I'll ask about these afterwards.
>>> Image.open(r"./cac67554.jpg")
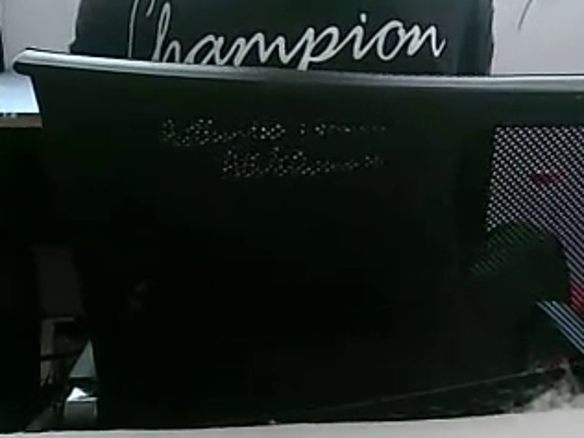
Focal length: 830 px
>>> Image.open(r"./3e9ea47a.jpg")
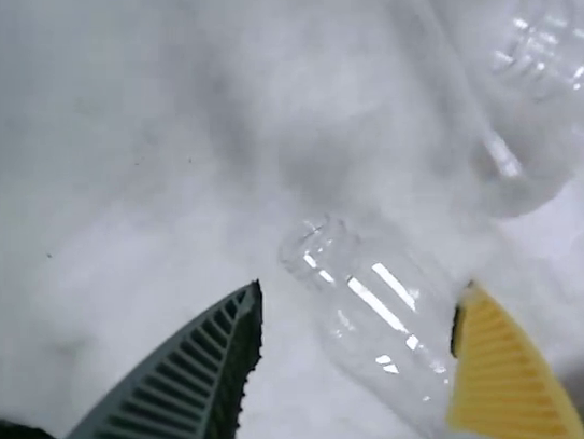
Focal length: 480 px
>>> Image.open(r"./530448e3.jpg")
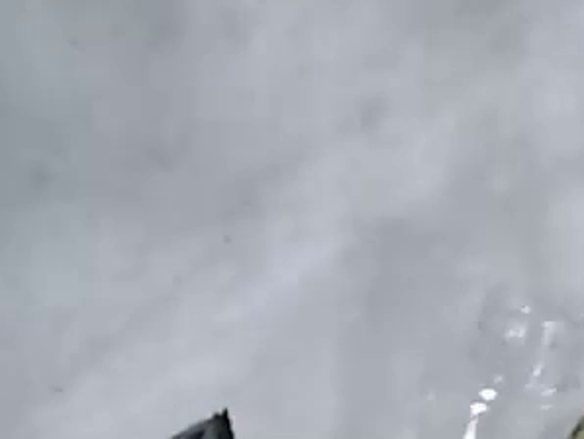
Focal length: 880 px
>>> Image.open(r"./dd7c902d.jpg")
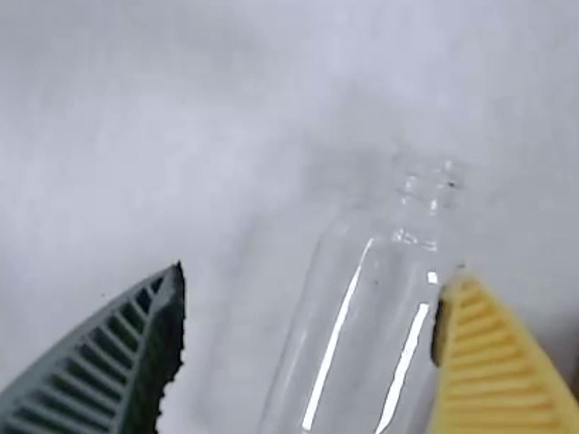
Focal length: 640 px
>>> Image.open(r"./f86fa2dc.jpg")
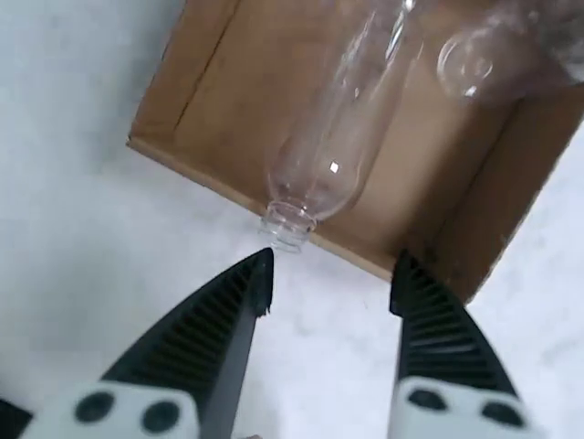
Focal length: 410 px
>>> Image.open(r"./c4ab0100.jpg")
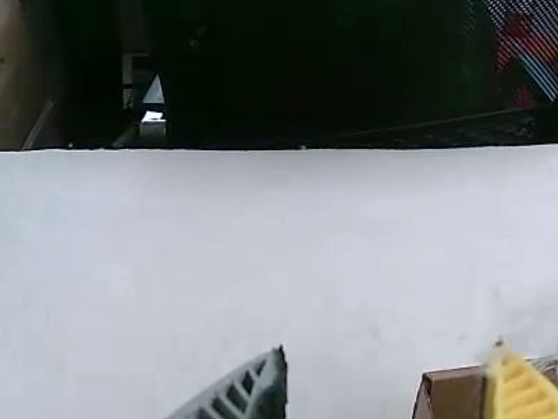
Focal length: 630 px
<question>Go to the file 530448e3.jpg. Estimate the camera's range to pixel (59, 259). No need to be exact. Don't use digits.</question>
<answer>seventeen centimetres</answer>
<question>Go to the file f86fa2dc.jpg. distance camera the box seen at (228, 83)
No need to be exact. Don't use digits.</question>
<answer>twenty-three centimetres</answer>
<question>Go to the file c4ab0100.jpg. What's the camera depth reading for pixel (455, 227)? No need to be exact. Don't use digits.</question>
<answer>thirty-eight centimetres</answer>
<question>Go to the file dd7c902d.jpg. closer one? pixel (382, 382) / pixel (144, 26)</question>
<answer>pixel (144, 26)</answer>
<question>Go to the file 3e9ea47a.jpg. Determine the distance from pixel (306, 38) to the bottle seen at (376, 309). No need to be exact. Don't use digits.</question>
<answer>nine centimetres</answer>
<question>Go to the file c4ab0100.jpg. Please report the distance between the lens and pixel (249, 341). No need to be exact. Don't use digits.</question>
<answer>thirty-one centimetres</answer>
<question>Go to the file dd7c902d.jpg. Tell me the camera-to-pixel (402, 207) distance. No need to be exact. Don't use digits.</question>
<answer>eighteen centimetres</answer>
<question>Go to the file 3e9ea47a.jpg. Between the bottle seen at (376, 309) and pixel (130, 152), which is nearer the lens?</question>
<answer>pixel (130, 152)</answer>
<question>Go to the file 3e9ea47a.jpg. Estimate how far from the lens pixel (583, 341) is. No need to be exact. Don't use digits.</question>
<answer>seventeen centimetres</answer>
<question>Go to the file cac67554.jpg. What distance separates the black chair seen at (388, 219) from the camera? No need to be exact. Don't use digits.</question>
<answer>fifty-five centimetres</answer>
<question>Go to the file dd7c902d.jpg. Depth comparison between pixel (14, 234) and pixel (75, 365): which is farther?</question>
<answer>pixel (14, 234)</answer>
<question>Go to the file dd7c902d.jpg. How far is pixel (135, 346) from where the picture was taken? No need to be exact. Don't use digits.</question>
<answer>eleven centimetres</answer>
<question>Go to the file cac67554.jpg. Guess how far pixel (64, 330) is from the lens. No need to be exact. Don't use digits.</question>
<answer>one hundred ninety-three centimetres</answer>
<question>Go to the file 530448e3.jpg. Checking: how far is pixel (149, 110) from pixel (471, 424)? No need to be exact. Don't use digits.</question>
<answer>nine centimetres</answer>
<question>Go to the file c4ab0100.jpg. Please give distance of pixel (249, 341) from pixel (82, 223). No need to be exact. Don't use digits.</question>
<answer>fourteen centimetres</answer>
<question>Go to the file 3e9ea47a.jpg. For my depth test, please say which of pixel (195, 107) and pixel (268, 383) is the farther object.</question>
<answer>pixel (268, 383)</answer>
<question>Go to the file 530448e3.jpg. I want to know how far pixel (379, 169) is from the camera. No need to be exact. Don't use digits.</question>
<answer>seventeen centimetres</answer>
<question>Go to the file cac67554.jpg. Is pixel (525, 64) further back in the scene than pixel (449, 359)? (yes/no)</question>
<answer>yes</answer>
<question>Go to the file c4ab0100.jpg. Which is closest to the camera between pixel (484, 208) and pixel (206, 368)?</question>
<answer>pixel (206, 368)</answer>
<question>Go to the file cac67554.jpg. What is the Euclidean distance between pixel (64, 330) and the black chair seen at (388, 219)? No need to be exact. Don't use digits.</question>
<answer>one hundred fifty-two centimetres</answer>
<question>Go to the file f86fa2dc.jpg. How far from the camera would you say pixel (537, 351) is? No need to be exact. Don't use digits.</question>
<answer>twenty-four centimetres</answer>
